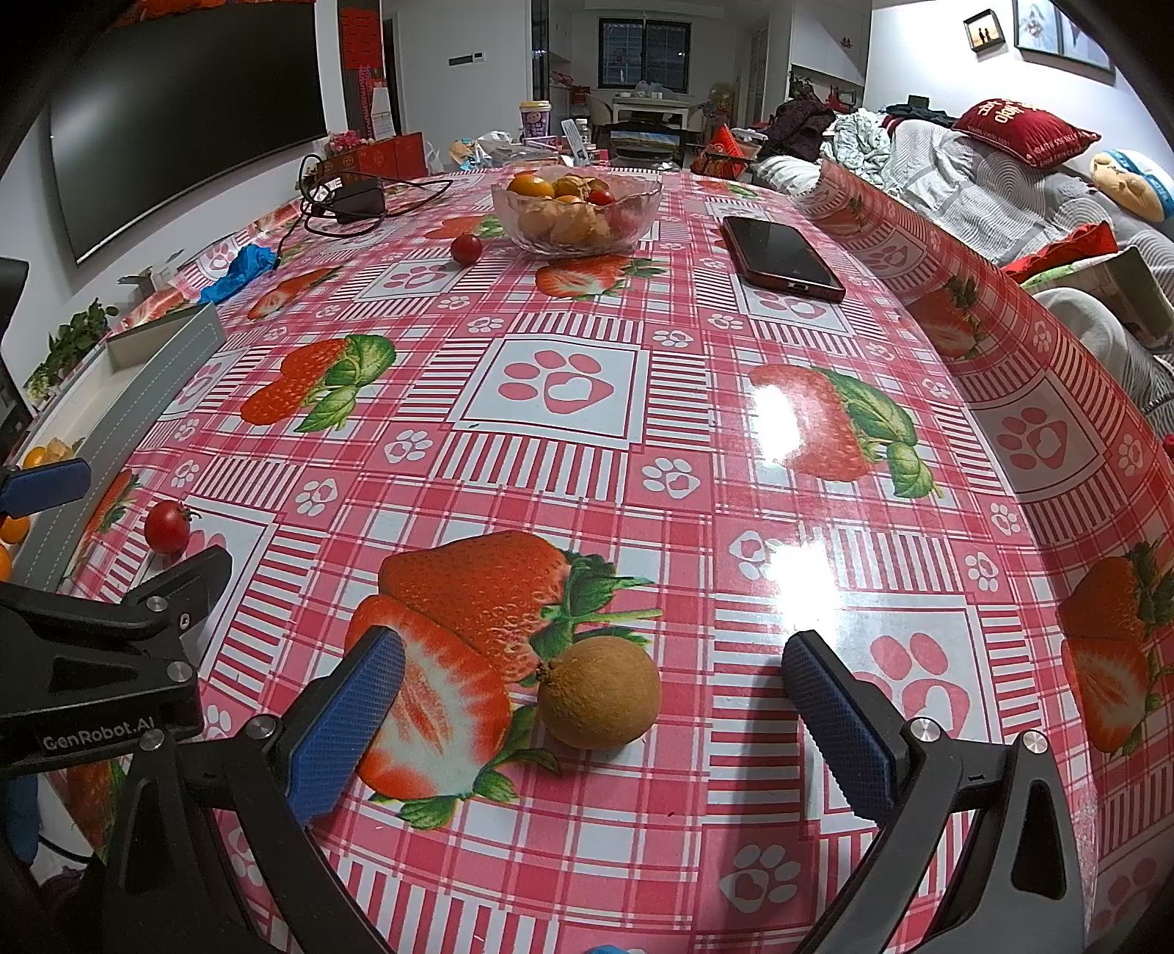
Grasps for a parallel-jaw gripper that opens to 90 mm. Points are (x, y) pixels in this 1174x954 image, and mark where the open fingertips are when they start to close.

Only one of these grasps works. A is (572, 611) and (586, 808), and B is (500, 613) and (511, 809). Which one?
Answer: A

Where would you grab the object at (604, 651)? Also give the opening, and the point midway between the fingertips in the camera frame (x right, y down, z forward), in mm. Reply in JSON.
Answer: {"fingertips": [[498, 691], [704, 709]], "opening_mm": 49, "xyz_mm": [2, 47, 99]}

